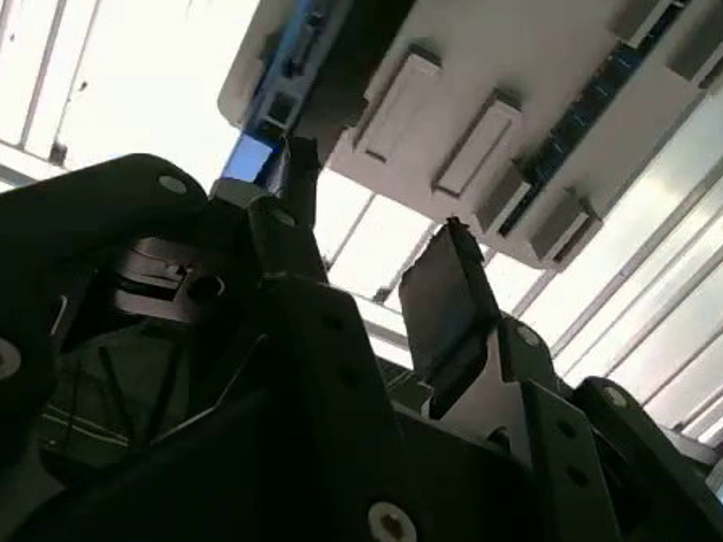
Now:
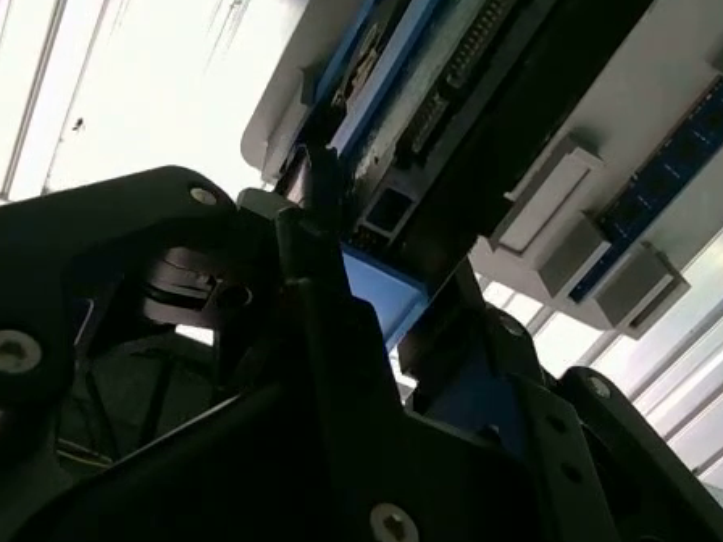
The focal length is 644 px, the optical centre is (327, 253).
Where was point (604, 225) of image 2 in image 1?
[527, 170]
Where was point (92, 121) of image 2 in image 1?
[95, 82]
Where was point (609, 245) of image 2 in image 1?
[529, 187]
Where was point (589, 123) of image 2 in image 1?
[511, 82]
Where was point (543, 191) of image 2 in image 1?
[472, 140]
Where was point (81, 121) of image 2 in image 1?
[85, 84]
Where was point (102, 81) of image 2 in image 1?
[102, 48]
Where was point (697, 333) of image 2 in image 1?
[626, 274]
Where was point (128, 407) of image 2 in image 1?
[143, 386]
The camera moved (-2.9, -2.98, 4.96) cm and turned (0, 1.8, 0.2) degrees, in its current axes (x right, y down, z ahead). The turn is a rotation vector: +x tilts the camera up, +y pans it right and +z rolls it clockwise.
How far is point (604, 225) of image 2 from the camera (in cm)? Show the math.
Same point in image 1: (527, 170)
Lens distortion: small
With the camera's turn undone = (527, 170) rotated by (0, -1.8, -0.2) degrees = (505, 170)
Shift in x = 505 − 604 = -99 px
Pixels from centre = 505 − 327 = 178 px
Depth = (focal length × move right − pixels from centre × move ahead) ÷ shift = (644 × (-2.9) − 178 × 4.96) ÷ (-99) = (-1867.6 − 882.88) ÷ (-99) = -2750.48 ÷ (-99) = 27.8 cm
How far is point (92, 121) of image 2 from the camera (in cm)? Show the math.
Same point in image 1: (95, 82)
Lens distortion: small
With the camera's turn undone = (95, 82) rotated by (0, -1.8, -0.2) degrees = (71, 81)
Shift in y = 81 − 121 = -40 px
Pixels from centre = 81 − 253 = -172 px
Depth = (focal length × move down − pixels from centre × move ahead) ÷ shift = (644 × (-2.98) − (-172) × 4.96) ÷ (-40) = (-1919.12 − (-853.12)) ÷ (-40) = -1066 ÷ (-40) = 26.6 cm
